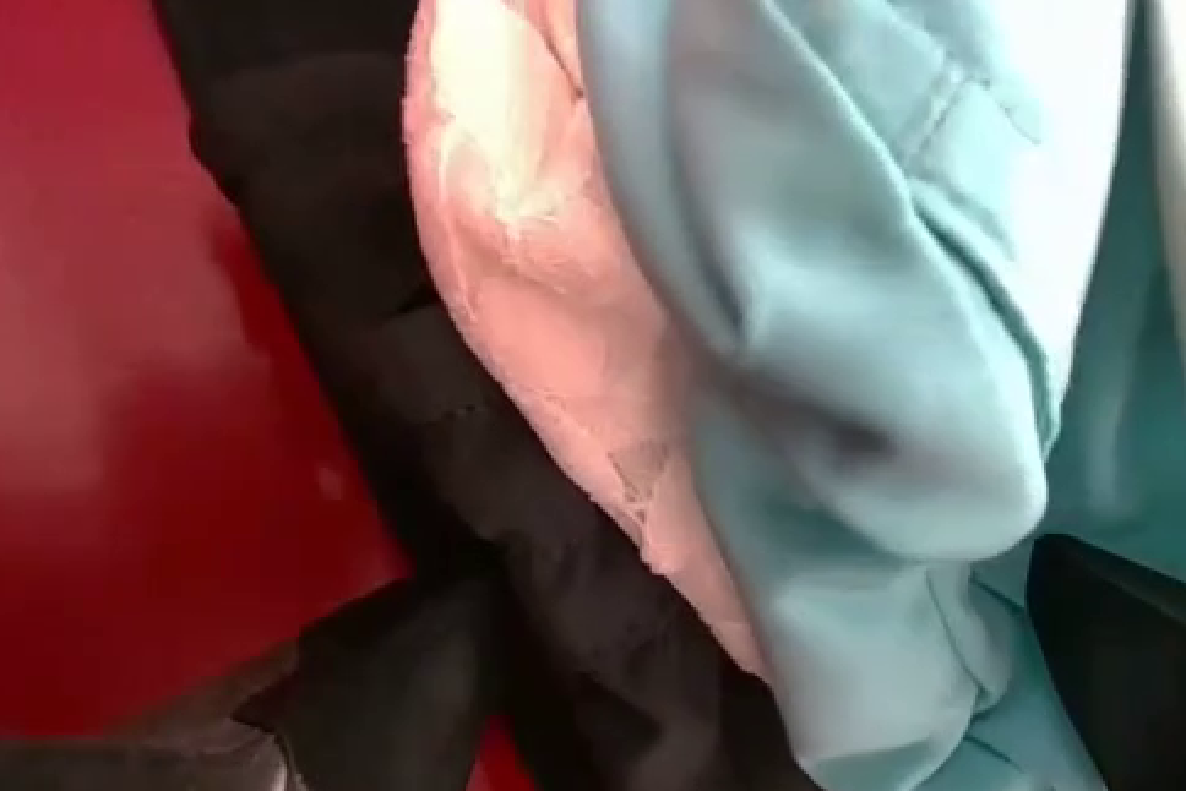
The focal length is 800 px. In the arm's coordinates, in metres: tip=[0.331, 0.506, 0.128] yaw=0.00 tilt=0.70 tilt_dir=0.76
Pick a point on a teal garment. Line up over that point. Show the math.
Teal garment: pixel (939, 652)
Going straight down, the gripper lands at: (771, 578)
Error right in the picture ≈ 0.003 m
Error up in the picture ≈ -0.007 m
Picture right, in the arm's axes = (cos(yaw), sin(yaw)) = (cos(0.00), sin(0.00)) = (1.000, 0.000)
Picture up, in the arm's axes = (-sin(yaw), cos(yaw)) = (0.000, 1.000)
Move = error right × picture right + error up × picture up = 0.003 × (1.000, 0.000) + (-0.007) × (0.000, 1.000) = (0.003, -0.007) m
Target = tip + move = (0.331, 0.506) + (0.003, -0.007) = (0.334, 0.499) m
Length of the move = √(0.003² + (-0.007)²) = 0.008 m
Lined up already (within 0.02 m)? 0.008 < 0.02, so yes
